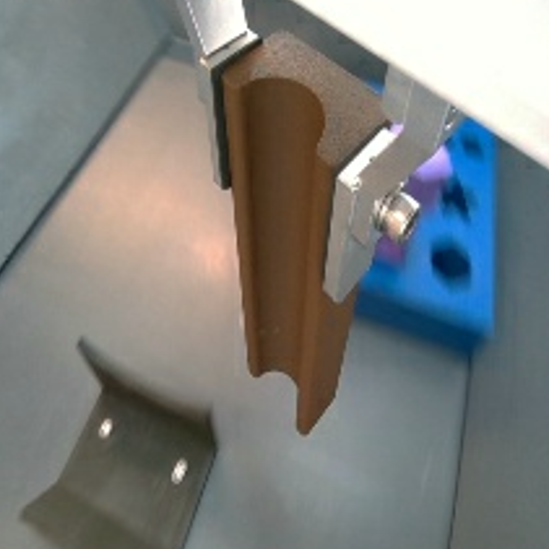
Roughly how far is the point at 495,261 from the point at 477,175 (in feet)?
0.251

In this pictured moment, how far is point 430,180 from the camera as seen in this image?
1.060 ft

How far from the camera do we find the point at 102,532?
1.037 ft

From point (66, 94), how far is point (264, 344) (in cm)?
43.6

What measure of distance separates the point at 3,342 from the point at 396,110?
1.446 feet

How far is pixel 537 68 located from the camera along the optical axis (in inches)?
2.58

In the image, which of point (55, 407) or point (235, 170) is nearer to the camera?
point (235, 170)

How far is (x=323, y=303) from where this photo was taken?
0.500 feet

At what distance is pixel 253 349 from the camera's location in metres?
0.222

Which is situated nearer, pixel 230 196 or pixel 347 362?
pixel 347 362

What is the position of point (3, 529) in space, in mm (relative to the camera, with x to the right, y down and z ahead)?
(-230, 162, 332)

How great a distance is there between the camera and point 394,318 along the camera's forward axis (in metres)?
0.411

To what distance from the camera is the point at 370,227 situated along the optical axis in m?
0.114

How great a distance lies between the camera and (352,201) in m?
0.108

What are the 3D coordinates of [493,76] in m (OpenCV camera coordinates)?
(0.037, -0.025, 0.069)

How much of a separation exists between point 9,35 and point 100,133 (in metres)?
0.125

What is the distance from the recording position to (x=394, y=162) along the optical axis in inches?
4.14

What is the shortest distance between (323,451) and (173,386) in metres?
0.152

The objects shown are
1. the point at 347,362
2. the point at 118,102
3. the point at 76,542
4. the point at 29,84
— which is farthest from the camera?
the point at 118,102

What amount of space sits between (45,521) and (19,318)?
18.2 cm

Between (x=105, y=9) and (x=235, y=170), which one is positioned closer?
(x=235, y=170)

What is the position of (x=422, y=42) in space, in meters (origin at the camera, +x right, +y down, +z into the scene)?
(0.027, -0.032, 0.075)

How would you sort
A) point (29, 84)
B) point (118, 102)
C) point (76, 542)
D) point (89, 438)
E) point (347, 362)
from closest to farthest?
point (76, 542), point (89, 438), point (347, 362), point (29, 84), point (118, 102)
